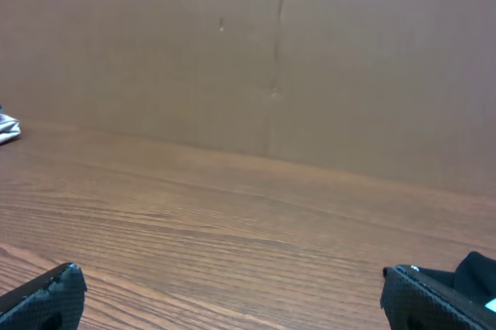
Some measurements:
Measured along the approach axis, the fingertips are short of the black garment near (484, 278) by 0.19 metres.
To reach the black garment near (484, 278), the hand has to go right.
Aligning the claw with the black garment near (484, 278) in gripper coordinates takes 0.27 metres to the right and 0.18 metres down.
